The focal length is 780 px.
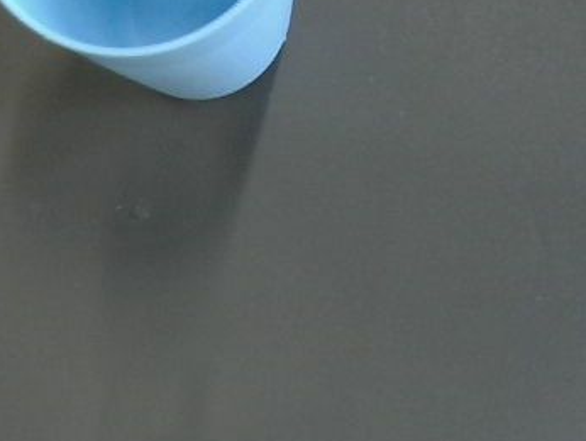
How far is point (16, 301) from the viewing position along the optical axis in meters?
0.252

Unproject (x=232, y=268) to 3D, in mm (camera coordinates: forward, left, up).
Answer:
(247, 19, -15)

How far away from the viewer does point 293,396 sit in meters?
0.242

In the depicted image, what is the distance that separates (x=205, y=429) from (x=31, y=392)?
0.193 feet

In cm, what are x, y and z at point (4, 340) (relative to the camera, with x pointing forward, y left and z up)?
(25.1, 9.4, -3.9)

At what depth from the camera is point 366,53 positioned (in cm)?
25.1

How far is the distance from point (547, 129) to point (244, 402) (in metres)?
0.125

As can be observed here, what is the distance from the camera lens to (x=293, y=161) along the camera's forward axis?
0.249m

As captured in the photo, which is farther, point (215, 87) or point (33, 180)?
point (33, 180)

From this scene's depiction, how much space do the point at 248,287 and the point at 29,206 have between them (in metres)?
0.077

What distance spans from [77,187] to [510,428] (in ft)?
0.512

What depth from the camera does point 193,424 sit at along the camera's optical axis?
24.4 cm

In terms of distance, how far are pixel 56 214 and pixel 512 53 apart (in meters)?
0.152

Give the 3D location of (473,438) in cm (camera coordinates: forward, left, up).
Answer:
(23.7, -5.5, -6.6)

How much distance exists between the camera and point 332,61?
0.251 m

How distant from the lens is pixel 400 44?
25.0cm

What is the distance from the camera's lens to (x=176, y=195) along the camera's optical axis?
0.823 feet

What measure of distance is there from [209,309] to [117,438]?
0.051 meters

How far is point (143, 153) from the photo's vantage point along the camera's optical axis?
0.831 feet
